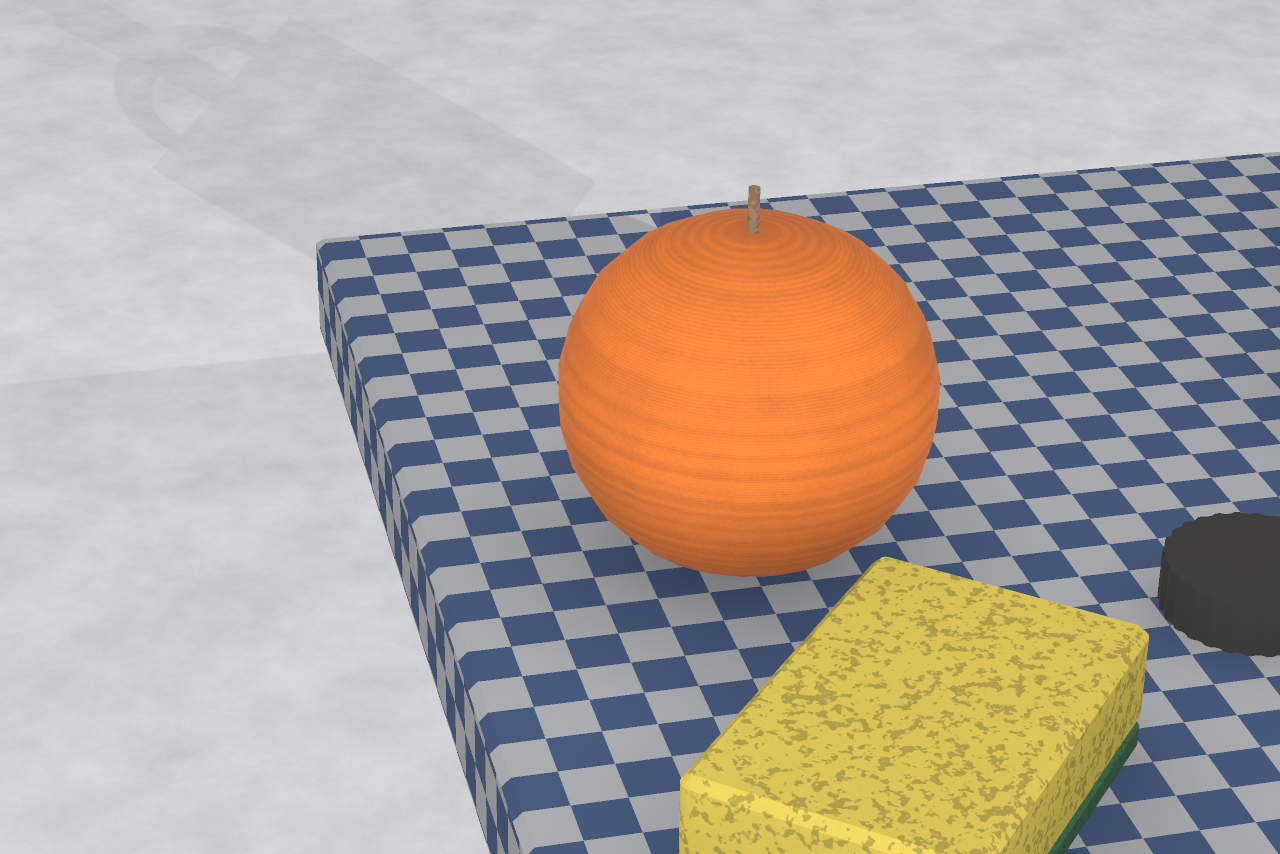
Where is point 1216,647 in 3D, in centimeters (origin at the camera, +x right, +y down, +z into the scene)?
(12.2, 4.7, 60.9)

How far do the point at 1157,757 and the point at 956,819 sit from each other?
8.1 cm

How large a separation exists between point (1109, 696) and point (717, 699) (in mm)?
85

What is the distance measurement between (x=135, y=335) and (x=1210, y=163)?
1611 millimetres

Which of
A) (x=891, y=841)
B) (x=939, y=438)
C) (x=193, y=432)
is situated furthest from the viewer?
(x=193, y=432)

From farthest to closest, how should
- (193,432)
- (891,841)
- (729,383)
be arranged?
(193,432) > (729,383) > (891,841)

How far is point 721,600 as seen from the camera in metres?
0.62

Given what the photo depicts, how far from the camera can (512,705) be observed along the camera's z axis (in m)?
0.59

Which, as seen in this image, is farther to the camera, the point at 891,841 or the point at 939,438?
the point at 939,438

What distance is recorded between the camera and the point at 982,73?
112.85 inches

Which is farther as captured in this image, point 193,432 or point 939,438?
point 193,432

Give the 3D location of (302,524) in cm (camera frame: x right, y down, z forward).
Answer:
(-24.4, 7.0, 207.8)

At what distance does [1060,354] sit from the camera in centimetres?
72.8

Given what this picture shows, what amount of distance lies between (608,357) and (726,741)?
104mm

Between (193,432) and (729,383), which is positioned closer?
(729,383)

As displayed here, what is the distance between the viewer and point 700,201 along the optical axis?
2.59 metres

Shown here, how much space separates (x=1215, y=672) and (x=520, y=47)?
2370mm

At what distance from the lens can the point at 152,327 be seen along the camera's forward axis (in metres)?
2.35

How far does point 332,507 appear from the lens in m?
2.10

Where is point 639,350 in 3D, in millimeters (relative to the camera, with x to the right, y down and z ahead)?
(0, -16, 594)

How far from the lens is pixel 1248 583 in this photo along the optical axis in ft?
2.00

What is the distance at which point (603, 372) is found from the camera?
600 millimetres

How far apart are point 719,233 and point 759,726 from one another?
123mm
